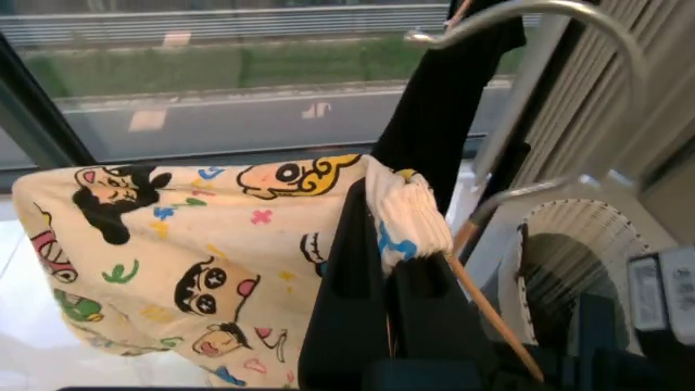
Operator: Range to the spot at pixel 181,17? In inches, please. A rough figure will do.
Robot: 46 in
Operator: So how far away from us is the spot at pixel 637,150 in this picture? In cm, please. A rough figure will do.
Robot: 155 cm
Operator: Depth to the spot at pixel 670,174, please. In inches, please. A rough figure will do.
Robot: 59 in
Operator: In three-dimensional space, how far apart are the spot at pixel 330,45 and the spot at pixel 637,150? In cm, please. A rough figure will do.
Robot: 142 cm
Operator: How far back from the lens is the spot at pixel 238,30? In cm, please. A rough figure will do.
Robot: 123 cm
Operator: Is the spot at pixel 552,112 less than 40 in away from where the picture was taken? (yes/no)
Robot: no
